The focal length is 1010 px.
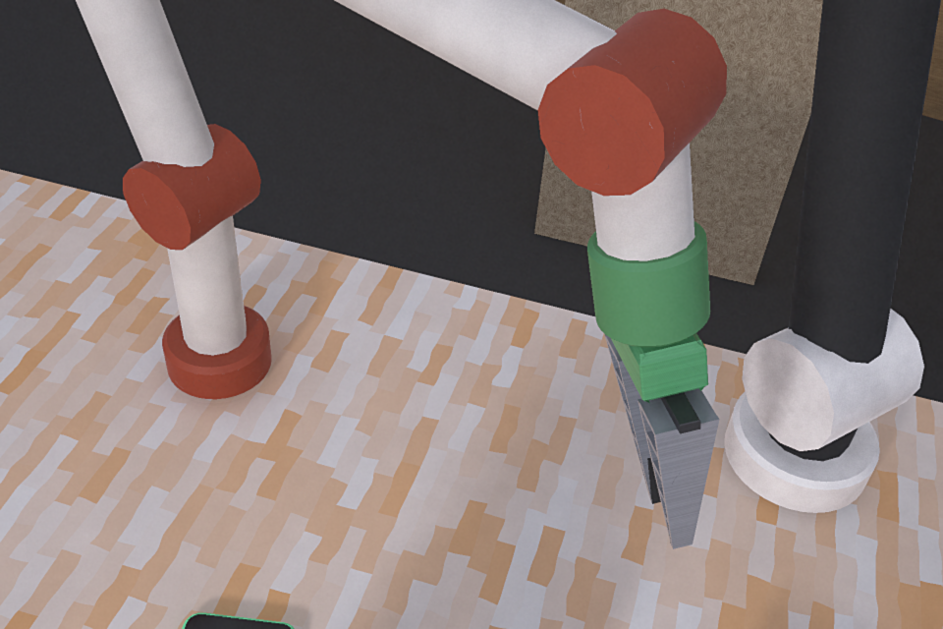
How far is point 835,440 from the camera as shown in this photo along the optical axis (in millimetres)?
710

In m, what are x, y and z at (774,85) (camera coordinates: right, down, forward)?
(0.602, -0.453, 2.009)

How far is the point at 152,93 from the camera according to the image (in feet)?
2.063

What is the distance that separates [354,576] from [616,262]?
1.026ft

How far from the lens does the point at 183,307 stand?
73.9 centimetres

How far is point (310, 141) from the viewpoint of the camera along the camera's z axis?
2.661 m

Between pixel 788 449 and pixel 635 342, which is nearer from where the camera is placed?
pixel 635 342

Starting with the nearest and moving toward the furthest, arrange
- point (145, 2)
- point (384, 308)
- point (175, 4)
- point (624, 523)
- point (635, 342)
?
point (635, 342) → point (145, 2) → point (624, 523) → point (384, 308) → point (175, 4)

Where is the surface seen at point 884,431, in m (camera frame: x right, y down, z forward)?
(0.325, 0.092, 0.797)

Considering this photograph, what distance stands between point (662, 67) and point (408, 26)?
0.125 m

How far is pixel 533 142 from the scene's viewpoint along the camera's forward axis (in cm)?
272.3

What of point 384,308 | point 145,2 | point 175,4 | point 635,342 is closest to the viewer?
point 635,342

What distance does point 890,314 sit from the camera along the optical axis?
0.696 m

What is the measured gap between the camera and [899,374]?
0.681 metres

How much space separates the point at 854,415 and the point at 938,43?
2.525m

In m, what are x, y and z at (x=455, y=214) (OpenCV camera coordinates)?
(-0.040, -0.243, 2.467)

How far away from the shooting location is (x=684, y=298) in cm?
48.5

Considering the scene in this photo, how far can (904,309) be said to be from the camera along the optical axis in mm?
2312

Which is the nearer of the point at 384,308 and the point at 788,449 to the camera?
the point at 788,449

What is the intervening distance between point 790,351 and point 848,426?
0.206ft

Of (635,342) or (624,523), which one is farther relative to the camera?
(624,523)

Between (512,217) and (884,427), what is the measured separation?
1718 mm

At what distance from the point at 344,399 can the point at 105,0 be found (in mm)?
336
